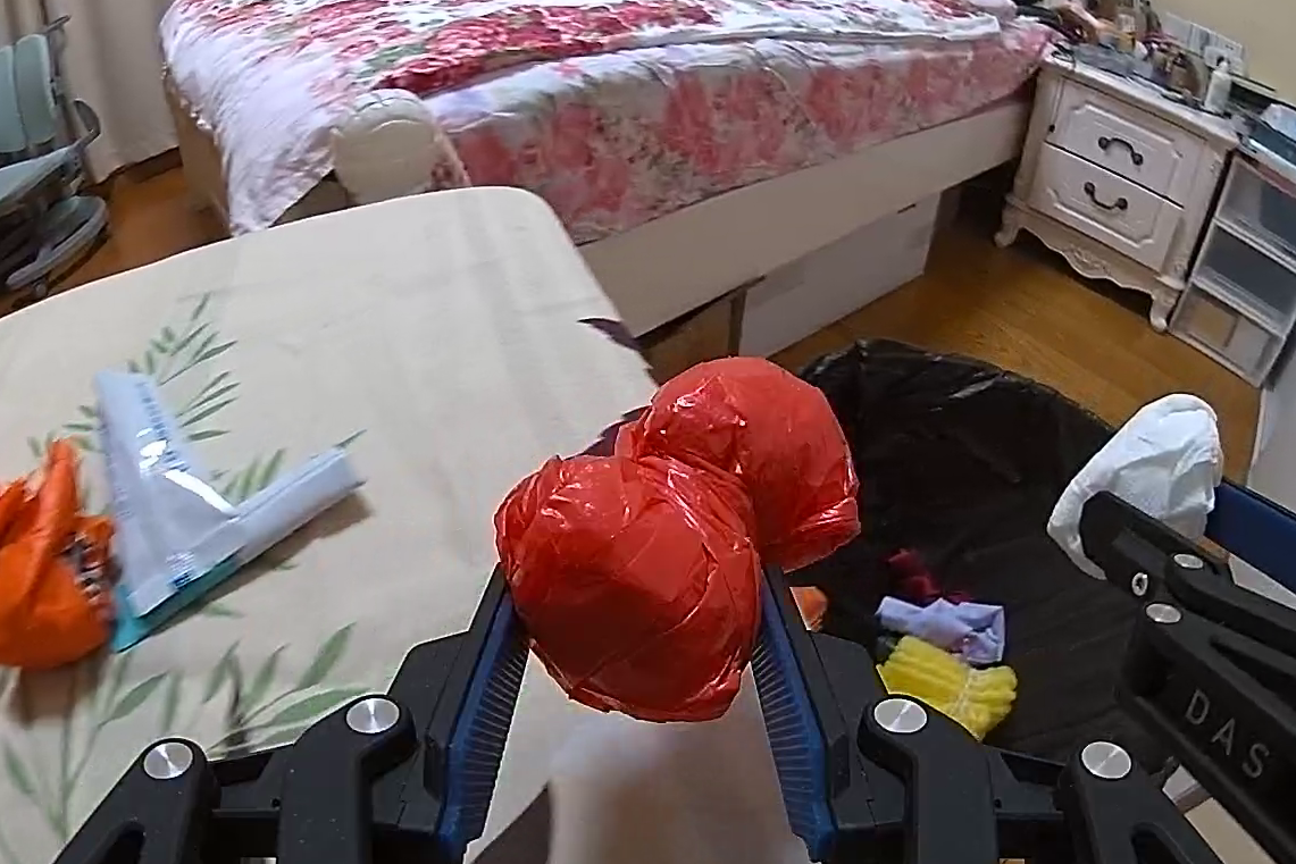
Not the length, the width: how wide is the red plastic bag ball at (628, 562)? Approx. 1.4 inches
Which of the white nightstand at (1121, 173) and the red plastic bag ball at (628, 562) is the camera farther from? The white nightstand
